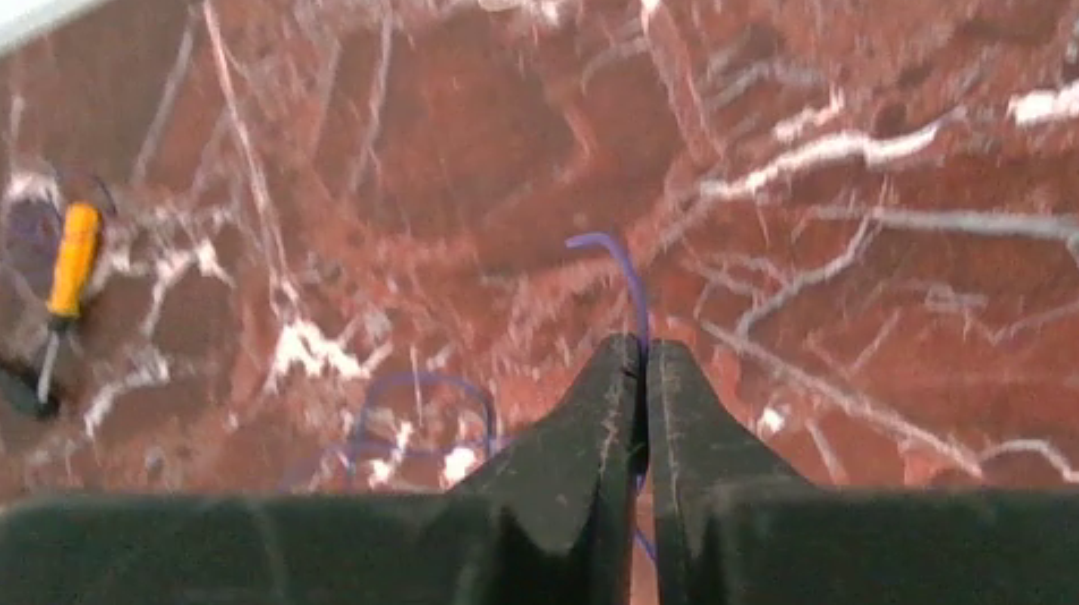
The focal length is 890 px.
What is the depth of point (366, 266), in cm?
50.8
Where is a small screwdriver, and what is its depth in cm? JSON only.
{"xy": [85, 218], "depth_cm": 59.7}
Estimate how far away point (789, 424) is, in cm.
40.0
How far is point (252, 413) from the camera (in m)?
0.528
